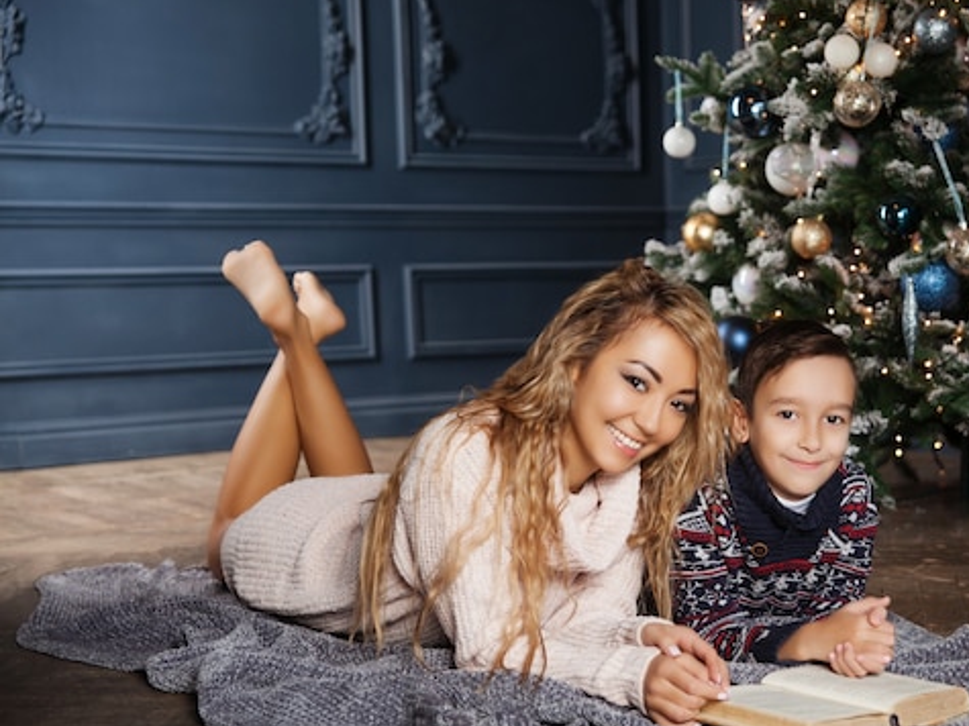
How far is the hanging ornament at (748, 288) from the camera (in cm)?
386.1
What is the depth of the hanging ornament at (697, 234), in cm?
407.8
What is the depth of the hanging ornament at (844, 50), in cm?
362.5
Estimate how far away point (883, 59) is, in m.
3.568
